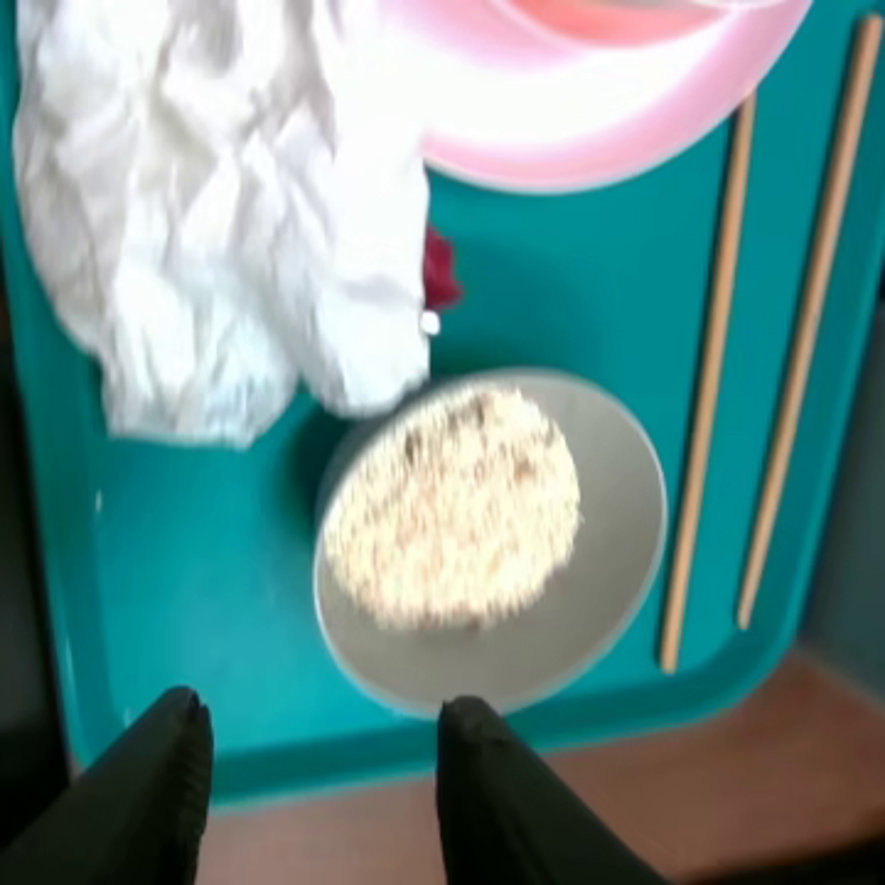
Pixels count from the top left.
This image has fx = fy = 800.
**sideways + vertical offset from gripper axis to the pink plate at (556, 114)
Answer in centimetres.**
Go 7.2 centimetres right and 5.5 centimetres up.

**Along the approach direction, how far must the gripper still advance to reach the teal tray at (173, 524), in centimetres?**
Roughly 16.1 centimetres ahead of the tips.

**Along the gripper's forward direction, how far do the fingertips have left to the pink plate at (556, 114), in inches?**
That'd be 7.9 inches.

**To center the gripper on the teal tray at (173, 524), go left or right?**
Left.

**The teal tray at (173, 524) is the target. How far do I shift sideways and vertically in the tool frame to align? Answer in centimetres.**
It's 5.2 centimetres left and 7.2 centimetres down.

